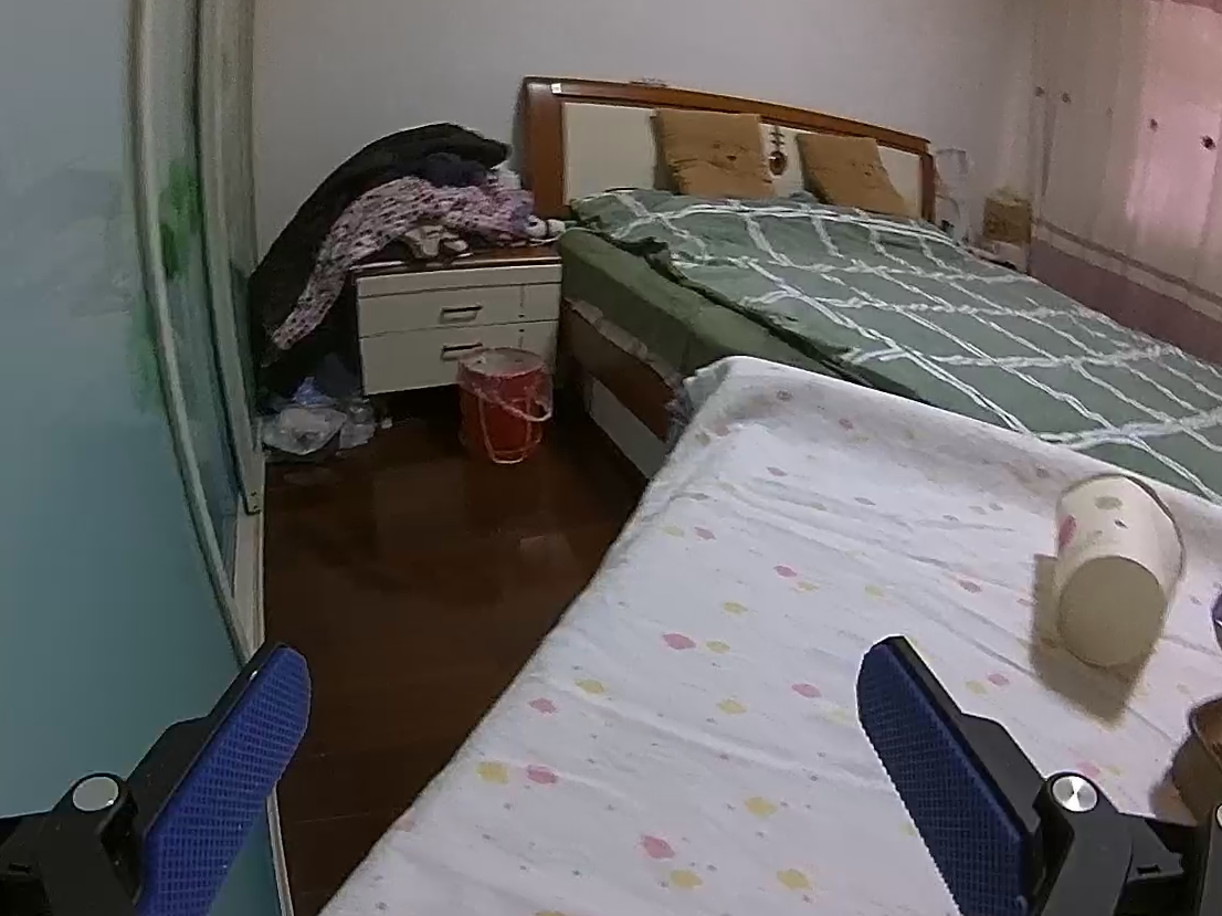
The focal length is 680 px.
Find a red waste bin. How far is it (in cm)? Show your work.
Position in the image: (505, 406)
Edge pixels: (460, 404), (551, 404)
Size in the image = 551 − 460 = 91 px
Actual size ≈ 24.9 cm
Depth = focal length × actual size / size in the image = 680 × 24.9 / 91 = 186.1 cm
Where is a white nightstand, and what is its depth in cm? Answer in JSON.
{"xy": [455, 323], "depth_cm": 186.7}
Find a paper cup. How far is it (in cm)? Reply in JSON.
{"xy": [1113, 582], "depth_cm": 21.3}
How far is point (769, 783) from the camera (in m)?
0.190
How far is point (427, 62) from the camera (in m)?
1.867
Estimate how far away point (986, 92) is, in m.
2.600
